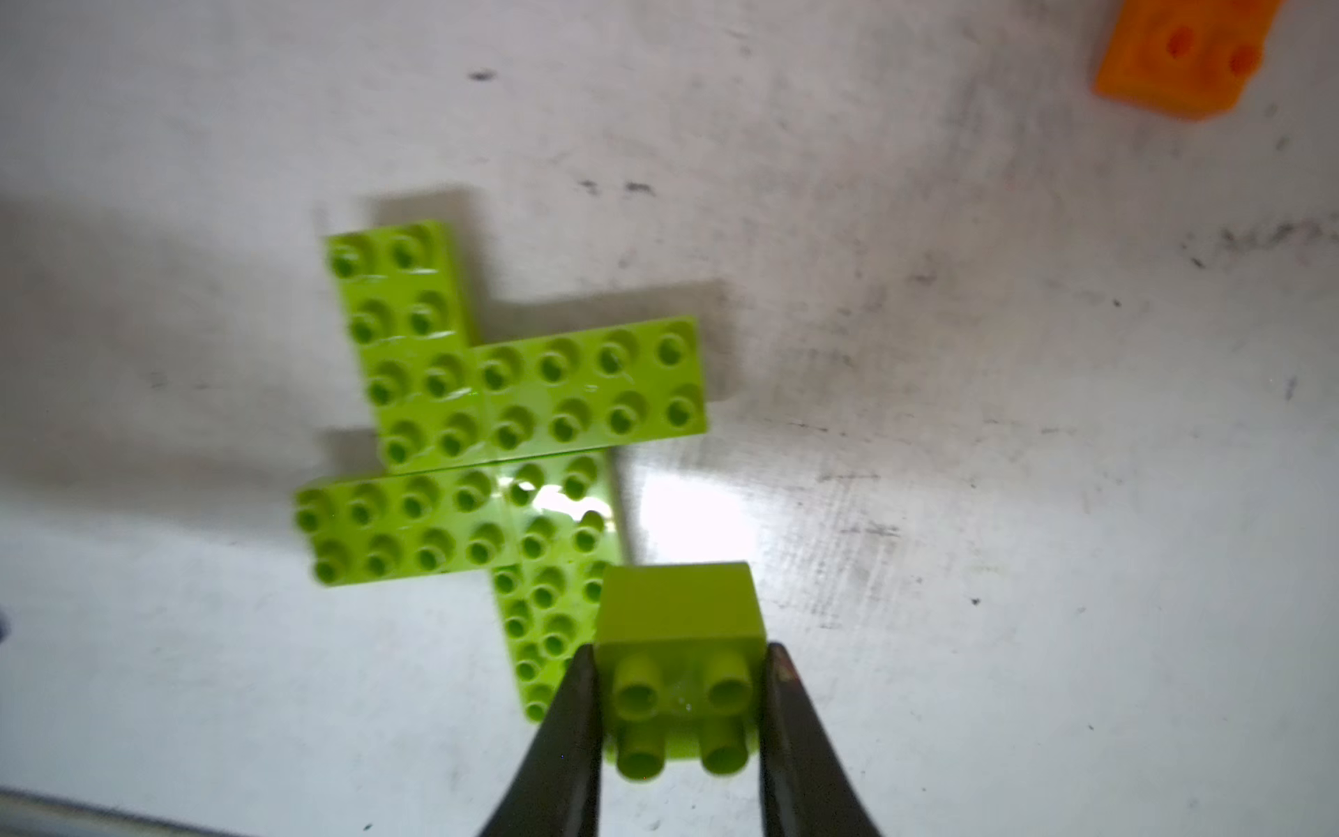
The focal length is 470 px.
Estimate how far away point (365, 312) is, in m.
0.130
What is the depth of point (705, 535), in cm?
16.4
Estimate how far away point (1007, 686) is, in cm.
17.9
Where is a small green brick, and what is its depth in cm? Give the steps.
Position in the image: (681, 635)
Edges: (599, 673), (761, 669)
Apparent size = sqrt((761 - 599)**2 + (673 - 669)**2) = 162 px
Actual size ~ 3.0 cm
Distance = focal length * actual size / apparent size = 470 * 3.0 / 162 = 8.7 cm
